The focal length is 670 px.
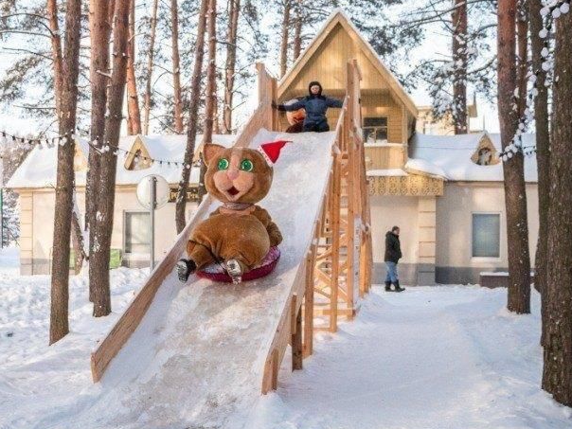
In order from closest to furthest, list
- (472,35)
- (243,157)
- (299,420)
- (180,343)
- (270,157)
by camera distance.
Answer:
1. (299,420)
2. (180,343)
3. (243,157)
4. (270,157)
5. (472,35)

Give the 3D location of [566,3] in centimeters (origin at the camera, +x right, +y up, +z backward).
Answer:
(233, 175, -611)

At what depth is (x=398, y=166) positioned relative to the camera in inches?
794

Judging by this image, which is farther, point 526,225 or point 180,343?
point 526,225

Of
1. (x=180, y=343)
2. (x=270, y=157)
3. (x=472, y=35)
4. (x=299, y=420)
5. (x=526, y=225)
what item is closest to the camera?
(x=299, y=420)

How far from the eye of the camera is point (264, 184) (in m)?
7.76

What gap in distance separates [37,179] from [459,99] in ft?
45.2

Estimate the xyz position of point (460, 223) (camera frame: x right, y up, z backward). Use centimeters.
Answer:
(506, -33, -2054)

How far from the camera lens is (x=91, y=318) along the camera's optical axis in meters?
11.2

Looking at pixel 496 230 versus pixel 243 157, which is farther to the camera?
pixel 496 230

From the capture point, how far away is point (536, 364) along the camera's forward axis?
7824 millimetres

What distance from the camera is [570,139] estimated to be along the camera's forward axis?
253 inches

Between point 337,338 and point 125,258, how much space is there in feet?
45.1

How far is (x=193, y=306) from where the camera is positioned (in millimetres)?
7115

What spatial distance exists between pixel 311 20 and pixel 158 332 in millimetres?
16515

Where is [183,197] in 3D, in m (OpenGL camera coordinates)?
(-2.28, 0.36, -14.64)

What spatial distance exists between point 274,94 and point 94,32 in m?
3.40

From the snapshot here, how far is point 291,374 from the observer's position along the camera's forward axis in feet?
23.0

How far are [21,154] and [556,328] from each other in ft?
133

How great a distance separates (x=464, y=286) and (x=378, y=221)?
314 cm

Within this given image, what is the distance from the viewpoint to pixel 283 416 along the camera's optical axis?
5109 millimetres

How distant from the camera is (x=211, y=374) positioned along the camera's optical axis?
5.93m

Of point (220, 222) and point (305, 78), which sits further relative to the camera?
point (305, 78)
